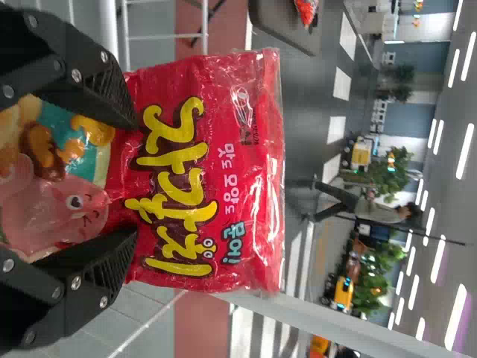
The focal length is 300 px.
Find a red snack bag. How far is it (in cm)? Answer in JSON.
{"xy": [196, 177], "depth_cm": 16.0}
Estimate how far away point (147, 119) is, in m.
0.163
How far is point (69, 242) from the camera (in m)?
0.157
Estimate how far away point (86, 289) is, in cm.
11.4
